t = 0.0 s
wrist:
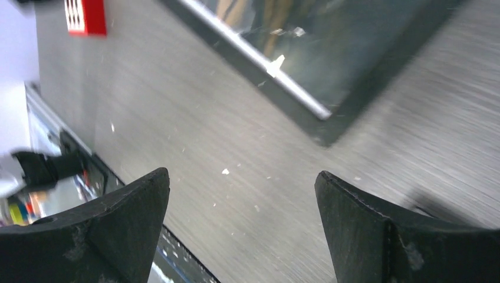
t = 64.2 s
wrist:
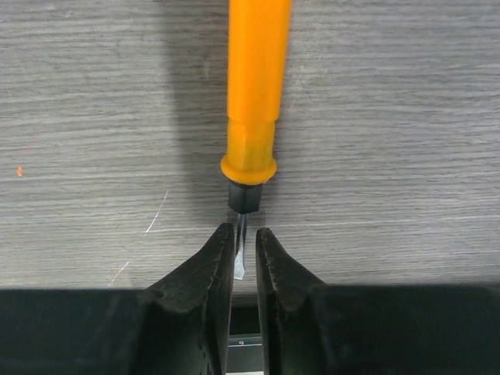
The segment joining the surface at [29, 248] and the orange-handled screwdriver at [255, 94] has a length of 131 mm.
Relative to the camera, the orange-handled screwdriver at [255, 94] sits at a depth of 98 mm.
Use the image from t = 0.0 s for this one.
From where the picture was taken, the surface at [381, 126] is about 228 mm away.
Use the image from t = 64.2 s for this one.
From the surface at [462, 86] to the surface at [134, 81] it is 109 mm.
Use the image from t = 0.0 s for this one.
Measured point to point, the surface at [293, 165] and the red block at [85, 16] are 398 mm apart.
